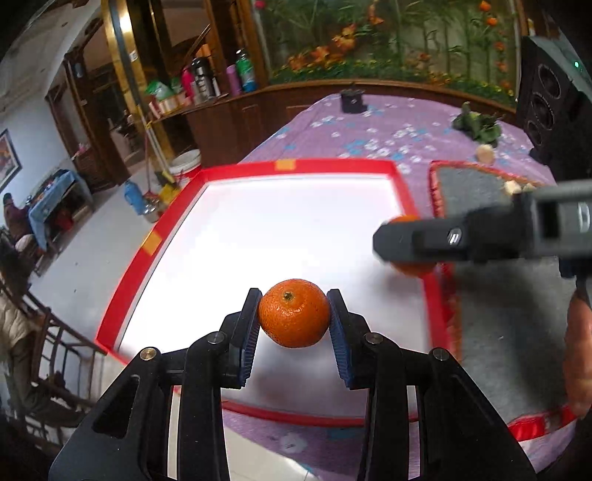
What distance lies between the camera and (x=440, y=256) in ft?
0.247

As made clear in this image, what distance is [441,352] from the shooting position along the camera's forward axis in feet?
0.204

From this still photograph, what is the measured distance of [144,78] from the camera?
1.248m

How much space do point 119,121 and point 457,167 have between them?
5031 mm

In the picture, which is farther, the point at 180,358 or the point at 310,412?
the point at 310,412

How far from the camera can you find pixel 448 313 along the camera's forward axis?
140 mm

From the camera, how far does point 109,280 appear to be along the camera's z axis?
135.2cm

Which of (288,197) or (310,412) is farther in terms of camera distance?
(288,197)

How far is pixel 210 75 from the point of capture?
137.8cm

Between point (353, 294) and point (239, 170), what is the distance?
0.742 feet

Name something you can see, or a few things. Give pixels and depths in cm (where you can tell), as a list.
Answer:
- grey mat (511, 333)
- small tangerine (293, 313): 9.8 cm
- purple floral cloth (370, 130): 42.0 cm
- red tray (333, 164): 27.2 cm

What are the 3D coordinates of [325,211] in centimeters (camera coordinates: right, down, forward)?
(3.5, -3.2, 23.8)

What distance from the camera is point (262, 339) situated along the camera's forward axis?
15.1cm

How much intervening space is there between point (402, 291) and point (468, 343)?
7.1 centimetres

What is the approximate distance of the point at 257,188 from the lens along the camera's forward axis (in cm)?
28.9

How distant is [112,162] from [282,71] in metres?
2.959

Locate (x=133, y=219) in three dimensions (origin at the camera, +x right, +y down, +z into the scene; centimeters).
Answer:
(-161.5, -22.7, 189.4)

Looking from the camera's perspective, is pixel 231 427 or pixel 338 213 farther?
pixel 338 213
